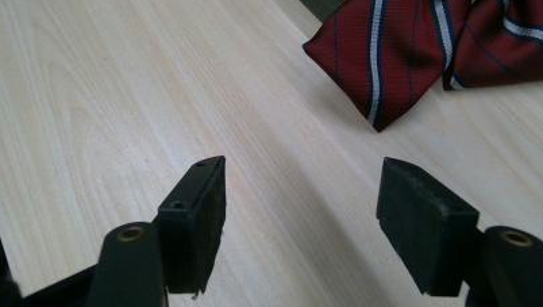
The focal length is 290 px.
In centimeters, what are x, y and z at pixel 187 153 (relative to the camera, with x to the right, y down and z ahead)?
(-4.9, 0.0, 17.0)

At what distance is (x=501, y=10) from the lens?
13.8cm

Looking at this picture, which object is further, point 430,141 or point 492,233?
point 430,141

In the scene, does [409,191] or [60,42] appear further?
[60,42]

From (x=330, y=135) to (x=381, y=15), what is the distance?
6.4cm

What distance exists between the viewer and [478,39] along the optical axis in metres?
0.142

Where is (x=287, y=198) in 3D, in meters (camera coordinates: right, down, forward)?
(0.008, 0.024, 0.155)

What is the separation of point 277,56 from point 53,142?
0.151 metres

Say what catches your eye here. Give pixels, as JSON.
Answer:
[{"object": "red tie", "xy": [393, 48]}]

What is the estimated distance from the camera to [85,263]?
15.9 centimetres

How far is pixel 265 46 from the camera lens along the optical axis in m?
0.183

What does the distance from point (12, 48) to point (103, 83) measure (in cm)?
8.4

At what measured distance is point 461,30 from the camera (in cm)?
14.3

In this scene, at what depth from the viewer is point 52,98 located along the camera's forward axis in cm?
19.5

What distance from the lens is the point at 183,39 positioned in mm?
194

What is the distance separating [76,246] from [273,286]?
0.367 feet

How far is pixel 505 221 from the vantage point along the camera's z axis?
0.138m

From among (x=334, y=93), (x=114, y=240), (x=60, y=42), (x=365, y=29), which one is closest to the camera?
(x=114, y=240)
